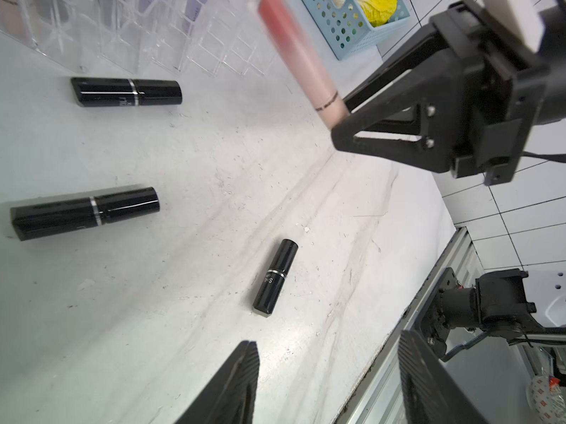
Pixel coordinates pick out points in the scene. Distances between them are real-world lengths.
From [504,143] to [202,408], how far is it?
0.154 m

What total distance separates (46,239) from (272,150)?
0.211 meters

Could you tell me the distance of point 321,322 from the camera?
0.918ft

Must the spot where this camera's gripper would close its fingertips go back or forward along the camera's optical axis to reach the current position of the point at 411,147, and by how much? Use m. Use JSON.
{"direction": "forward", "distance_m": 0.040}

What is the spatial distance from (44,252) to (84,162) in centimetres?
6.5

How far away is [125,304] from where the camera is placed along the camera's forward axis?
19.3 centimetres

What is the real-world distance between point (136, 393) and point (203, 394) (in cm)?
15.5

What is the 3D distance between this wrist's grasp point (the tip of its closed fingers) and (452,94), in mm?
128

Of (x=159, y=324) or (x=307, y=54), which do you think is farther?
(x=159, y=324)

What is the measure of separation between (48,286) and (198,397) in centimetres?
16.4

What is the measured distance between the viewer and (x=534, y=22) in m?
0.089

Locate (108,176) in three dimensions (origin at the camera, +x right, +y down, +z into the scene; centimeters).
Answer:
(-13.4, -2.6, 20.9)

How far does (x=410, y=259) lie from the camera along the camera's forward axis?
418mm

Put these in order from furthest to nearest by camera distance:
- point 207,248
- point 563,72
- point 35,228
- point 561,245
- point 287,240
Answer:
1. point 561,245
2. point 287,240
3. point 207,248
4. point 35,228
5. point 563,72

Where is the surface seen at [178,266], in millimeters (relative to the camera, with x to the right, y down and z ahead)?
(-86, 43, 217)

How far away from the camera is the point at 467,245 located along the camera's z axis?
56.7 cm

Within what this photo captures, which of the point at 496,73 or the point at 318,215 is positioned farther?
the point at 318,215

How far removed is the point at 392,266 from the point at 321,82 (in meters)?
0.333

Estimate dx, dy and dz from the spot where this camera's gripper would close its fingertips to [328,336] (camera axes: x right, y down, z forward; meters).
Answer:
(0.042, 0.088, 0.186)

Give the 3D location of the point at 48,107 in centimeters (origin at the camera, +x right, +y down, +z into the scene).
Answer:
(-16.9, -7.2, 20.2)

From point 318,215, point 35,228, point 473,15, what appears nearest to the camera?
point 473,15

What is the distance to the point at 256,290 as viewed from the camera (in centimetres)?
24.9

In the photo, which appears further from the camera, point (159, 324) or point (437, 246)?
point (437, 246)

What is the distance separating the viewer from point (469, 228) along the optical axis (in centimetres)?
58.4

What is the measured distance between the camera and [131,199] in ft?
0.647

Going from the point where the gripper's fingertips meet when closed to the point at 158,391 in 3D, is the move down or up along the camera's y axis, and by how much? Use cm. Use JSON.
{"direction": "down", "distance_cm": 7.3}

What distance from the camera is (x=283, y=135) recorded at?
32.4cm
